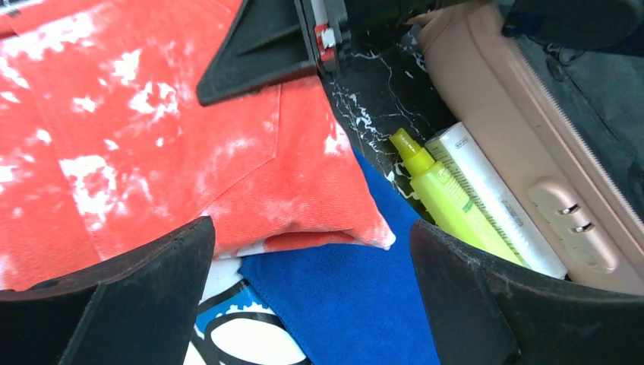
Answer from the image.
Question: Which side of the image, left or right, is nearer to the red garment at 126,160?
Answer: left

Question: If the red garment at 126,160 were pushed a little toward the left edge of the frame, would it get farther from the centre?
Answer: yes

